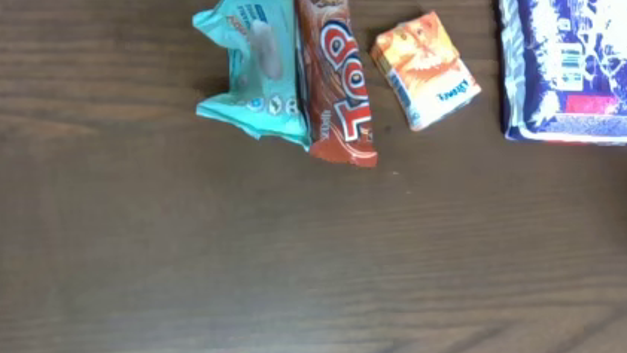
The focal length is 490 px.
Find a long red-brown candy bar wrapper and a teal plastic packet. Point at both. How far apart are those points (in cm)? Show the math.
Long red-brown candy bar wrapper: pixel (335, 91), depth: about 33.3 cm
Teal plastic packet: pixel (249, 24), depth: about 32.5 cm
Gap across the image: about 7.3 cm
Depth gap = 33.3 - 32.5 = 0.8 cm
Straight-line distance = sqrt(gap across the image^2 + depth gap^2) = sqrt(7.3^2 + 0.8^2) = 7.3 cm
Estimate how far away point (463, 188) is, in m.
0.378
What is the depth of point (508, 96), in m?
0.362
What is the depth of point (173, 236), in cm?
35.1
